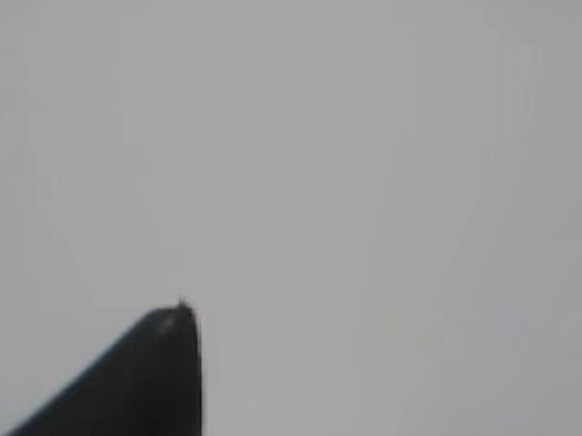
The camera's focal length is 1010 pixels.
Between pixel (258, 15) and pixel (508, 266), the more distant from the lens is pixel (258, 15).
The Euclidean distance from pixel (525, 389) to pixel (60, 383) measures 0.16 m.
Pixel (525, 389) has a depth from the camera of 0.36 m.
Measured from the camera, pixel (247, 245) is 0.40 m away.
